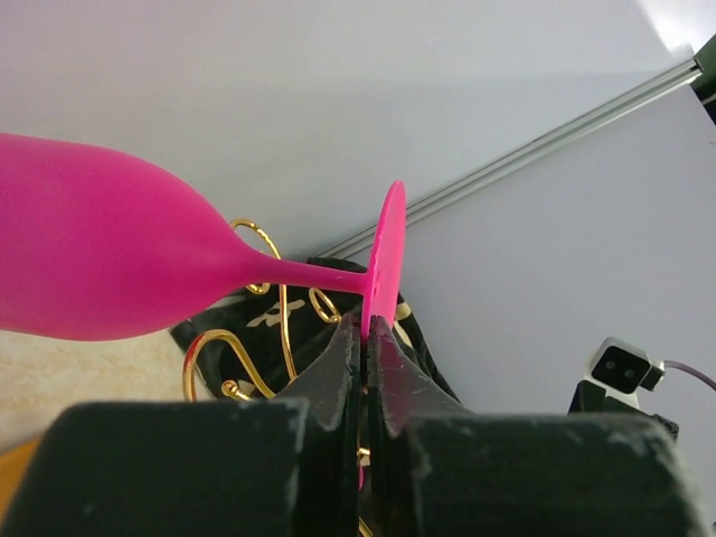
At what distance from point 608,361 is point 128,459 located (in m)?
0.471

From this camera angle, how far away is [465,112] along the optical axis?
0.532 m

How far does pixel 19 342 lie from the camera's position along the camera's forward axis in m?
0.445

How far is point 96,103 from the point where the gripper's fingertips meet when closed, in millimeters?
217

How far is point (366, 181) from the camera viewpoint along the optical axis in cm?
61.1

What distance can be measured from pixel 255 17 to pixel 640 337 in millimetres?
818

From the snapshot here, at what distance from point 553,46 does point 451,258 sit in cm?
46.0

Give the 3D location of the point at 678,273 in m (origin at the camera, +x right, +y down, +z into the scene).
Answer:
(0.556, 0.008, 0.763)

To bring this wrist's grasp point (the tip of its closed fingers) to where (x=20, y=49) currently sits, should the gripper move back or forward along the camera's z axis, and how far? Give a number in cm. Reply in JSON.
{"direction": "forward", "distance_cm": 4.9}

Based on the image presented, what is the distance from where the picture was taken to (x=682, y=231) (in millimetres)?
761

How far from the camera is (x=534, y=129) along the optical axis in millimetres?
730

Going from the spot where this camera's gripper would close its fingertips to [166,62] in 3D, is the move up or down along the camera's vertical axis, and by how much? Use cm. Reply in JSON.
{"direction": "up", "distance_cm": 13.6}

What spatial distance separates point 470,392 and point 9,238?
0.839 meters

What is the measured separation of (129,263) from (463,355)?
801 mm

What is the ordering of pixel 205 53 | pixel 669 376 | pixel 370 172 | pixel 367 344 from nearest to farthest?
pixel 367 344
pixel 205 53
pixel 370 172
pixel 669 376

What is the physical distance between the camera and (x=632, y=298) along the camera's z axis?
2.565 feet

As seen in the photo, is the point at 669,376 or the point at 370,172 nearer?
the point at 370,172

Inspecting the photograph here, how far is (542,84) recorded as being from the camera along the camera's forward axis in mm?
555

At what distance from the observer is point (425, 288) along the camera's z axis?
87.9 centimetres

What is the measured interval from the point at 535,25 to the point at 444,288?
1.762 ft

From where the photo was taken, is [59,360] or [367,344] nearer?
[367,344]

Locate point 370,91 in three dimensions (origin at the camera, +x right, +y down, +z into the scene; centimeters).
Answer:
(0.6, -15.6, 38.1)

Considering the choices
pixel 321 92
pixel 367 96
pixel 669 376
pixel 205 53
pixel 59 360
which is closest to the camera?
pixel 205 53

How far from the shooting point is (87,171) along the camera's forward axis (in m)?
0.125

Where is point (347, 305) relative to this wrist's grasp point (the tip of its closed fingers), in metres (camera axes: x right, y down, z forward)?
(-0.029, 0.044, 0.609)

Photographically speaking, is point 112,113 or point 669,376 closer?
point 112,113

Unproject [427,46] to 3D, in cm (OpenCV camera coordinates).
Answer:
(5.3, -18.3, 35.6)
